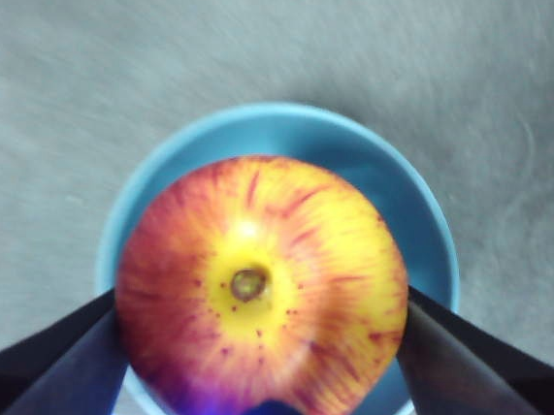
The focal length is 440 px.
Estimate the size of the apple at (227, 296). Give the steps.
Actual size ≈ 6.6 cm
Edge pixels: (115, 296), (407, 296)
Apparent size = 407 − 115 = 292 px
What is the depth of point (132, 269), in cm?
9.7
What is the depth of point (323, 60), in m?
0.20
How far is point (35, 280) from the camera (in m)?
0.22
